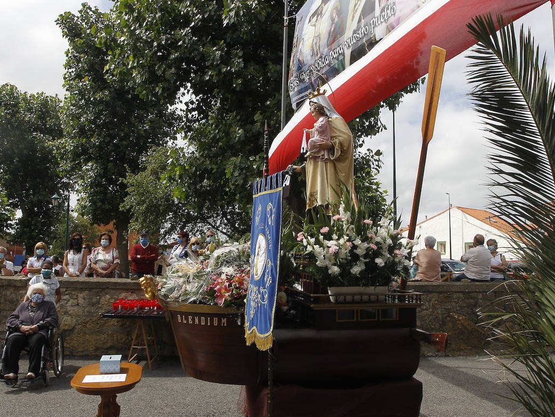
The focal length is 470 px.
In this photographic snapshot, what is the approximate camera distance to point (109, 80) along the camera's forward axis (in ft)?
48.2

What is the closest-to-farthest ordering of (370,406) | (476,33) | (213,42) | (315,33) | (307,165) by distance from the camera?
(476,33)
(370,406)
(307,165)
(315,33)
(213,42)

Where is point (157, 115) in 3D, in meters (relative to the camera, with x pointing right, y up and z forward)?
(-5.84, 4.55, 23.07)

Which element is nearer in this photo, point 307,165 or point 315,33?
point 307,165

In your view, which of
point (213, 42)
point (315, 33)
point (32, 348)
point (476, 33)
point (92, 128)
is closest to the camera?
point (476, 33)

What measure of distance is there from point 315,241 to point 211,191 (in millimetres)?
7826

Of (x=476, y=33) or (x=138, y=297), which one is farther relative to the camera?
(x=138, y=297)

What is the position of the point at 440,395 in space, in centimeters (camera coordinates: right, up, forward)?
(200, -228, 572)

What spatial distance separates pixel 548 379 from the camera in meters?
2.74

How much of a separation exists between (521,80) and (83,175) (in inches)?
821

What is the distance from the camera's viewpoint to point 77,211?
855 inches

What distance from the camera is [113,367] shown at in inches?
165

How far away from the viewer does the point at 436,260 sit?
27.0ft

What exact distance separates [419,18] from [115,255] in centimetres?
710

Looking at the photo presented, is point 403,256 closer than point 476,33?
No

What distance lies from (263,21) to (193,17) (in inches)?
61.9

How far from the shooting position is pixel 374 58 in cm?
543

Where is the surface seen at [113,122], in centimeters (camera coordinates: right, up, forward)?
(-708, 372, 2043)

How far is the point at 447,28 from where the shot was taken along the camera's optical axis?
420 cm

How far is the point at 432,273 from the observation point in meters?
8.20

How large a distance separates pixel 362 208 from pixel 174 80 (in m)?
7.57

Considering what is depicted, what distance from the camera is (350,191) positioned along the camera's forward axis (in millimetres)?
4433

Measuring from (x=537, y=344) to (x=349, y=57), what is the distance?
4.70 m
